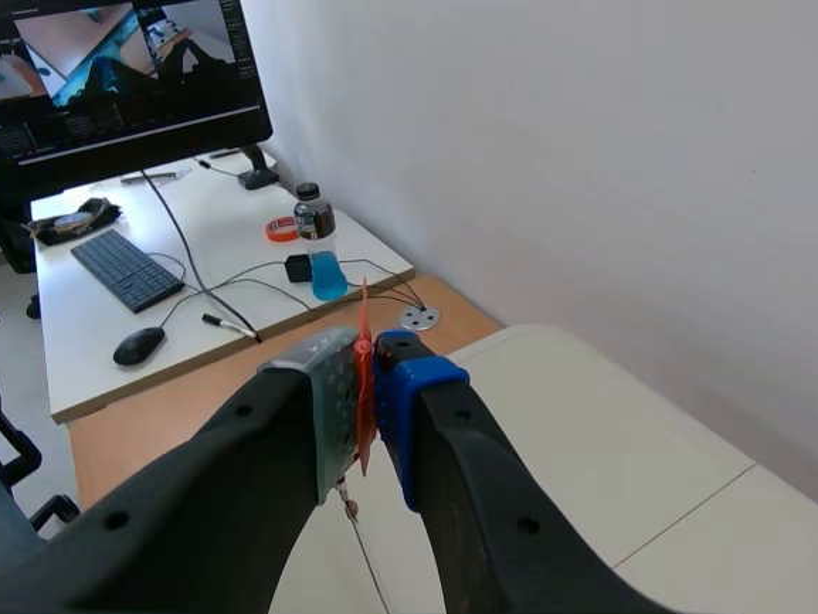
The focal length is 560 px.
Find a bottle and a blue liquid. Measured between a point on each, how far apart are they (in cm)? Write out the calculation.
Bottle: pixel (316, 223), depth ≈ 98.1 cm
Blue liquid: pixel (328, 280), depth ≈ 107.6 cm
Gap across the image ≈ 9.1 cm
Depth gap = 107.6 - 98.1 = 9.5 cm
Straight-line distance = √(gap across the image² + depth gap²) = √(9.1² + 9.5²) = 13.2 cm
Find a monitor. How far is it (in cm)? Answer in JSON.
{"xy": [82, 91], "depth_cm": 113.5}
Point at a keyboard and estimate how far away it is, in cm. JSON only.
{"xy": [133, 277], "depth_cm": 119.7}
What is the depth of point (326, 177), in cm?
144.4
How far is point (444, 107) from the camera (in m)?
0.88
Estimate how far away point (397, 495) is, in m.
0.47
